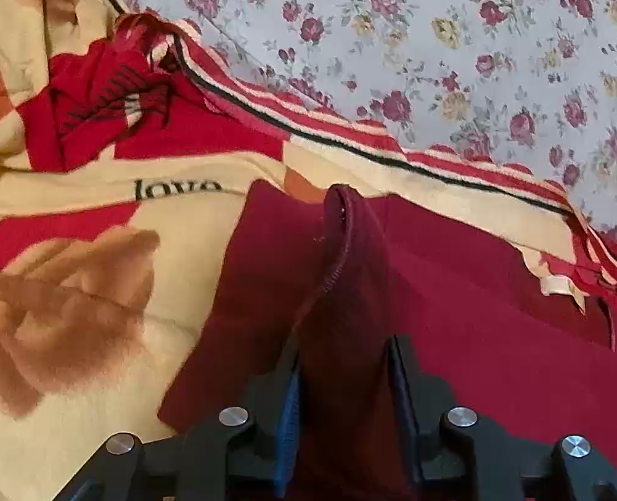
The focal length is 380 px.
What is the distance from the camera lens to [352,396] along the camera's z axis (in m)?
0.11

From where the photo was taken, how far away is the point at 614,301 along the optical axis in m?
0.27

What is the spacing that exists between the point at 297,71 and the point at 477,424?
284 mm

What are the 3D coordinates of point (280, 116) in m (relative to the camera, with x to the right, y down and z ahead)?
(-0.023, -0.104, 0.283)

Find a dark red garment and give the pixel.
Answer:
(507, 327)

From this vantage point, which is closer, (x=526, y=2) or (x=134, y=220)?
(x=134, y=220)

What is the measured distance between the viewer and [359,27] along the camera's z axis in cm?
26.6

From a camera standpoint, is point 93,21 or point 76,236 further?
point 93,21

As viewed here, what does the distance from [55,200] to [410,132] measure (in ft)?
0.87

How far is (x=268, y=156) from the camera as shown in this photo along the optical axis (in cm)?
25.8

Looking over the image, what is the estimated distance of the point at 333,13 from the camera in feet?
0.87

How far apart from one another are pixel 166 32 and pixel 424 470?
32.5 cm

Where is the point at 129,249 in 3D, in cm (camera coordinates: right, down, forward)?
(-8.9, 0.0, 17.4)

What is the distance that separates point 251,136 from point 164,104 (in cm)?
7.7

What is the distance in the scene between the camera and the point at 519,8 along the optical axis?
239 millimetres

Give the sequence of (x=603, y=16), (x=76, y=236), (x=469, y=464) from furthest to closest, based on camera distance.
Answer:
(x=603, y=16)
(x=76, y=236)
(x=469, y=464)

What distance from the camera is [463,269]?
0.22 m

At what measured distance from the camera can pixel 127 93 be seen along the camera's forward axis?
9.67 inches
